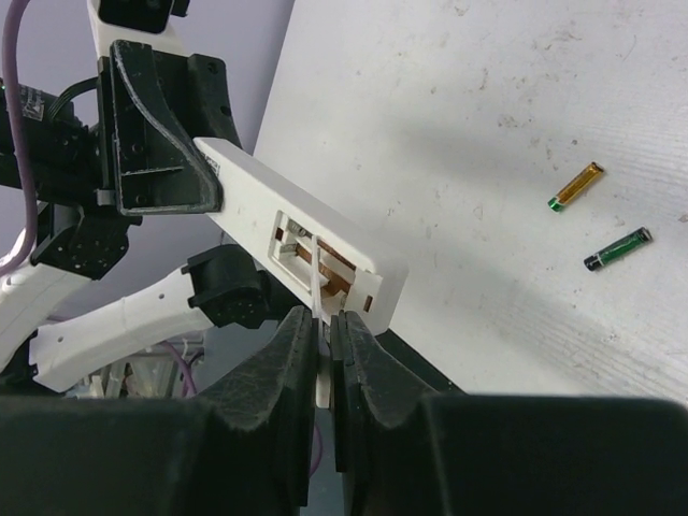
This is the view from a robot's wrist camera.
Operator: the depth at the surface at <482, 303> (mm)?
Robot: 404 millimeters.
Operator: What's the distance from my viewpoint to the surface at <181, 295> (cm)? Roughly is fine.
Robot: 51 centimeters.
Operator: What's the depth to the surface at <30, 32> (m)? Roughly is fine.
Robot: 0.58 meters.
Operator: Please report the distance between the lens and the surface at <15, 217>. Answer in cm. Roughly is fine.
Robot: 65 centimeters.
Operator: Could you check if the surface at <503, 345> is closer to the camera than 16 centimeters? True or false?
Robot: False.
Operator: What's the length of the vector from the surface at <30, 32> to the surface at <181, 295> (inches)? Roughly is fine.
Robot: 16 inches.
